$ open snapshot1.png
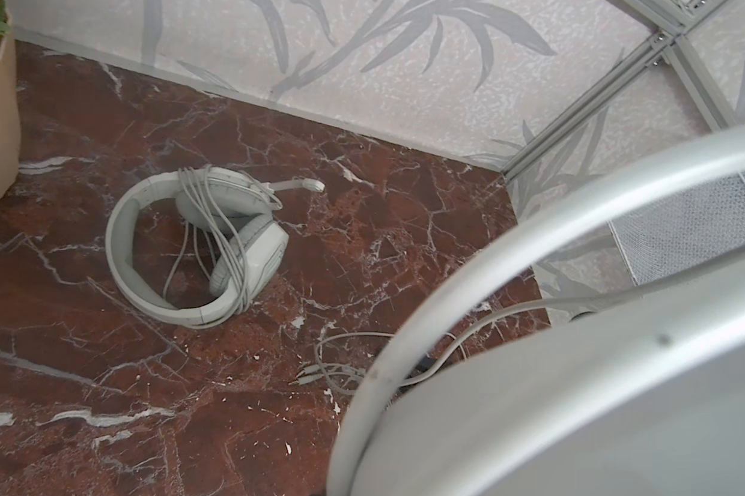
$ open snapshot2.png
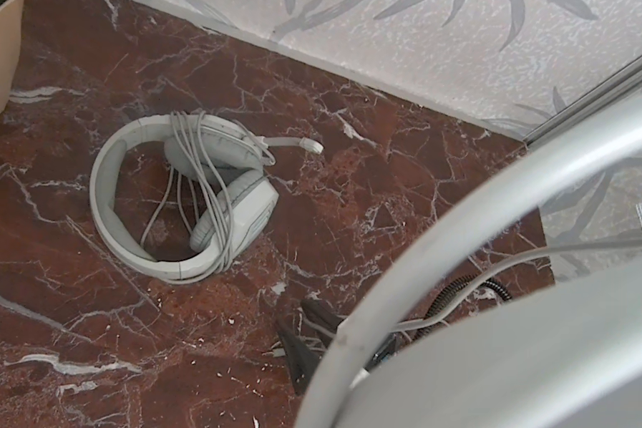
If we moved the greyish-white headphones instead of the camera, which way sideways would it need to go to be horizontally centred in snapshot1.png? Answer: right
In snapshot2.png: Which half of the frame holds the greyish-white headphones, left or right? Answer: left
